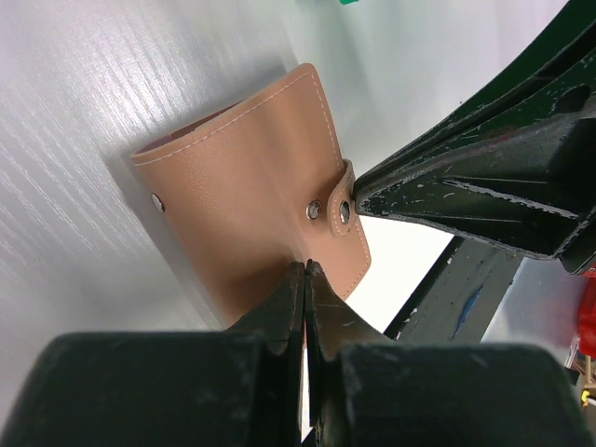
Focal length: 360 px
Q: If you stretched a string from the surface at (89, 329) straight to the surface at (87, 304), how long would it be? Answer in a sentence.
A: A straight line from the surface at (89, 329) to the surface at (87, 304) would be 0.3 inches long.
Q: I'm wondering how far the surface at (86, 88) is from the surface at (355, 53). Answer in a sentence.
A: As the crow flies, the surface at (355, 53) to the surface at (86, 88) is 4.9 inches.
Q: Camera distance of the surface at (87, 304)? Tell me briefly.
A: The surface at (87, 304) sits 4.5 inches from the camera.
Q: depth check: the surface at (89, 329) vs the surface at (360, 294), which is farther
Answer in a sentence.
A: Of the surface at (89, 329) and the surface at (360, 294), the camera is farther from the surface at (360, 294).
Q: What is the distance between the camera and the surface at (86, 88)? Answer in a sentence.
A: The camera sees the surface at (86, 88) at a depth of 4.1 inches.
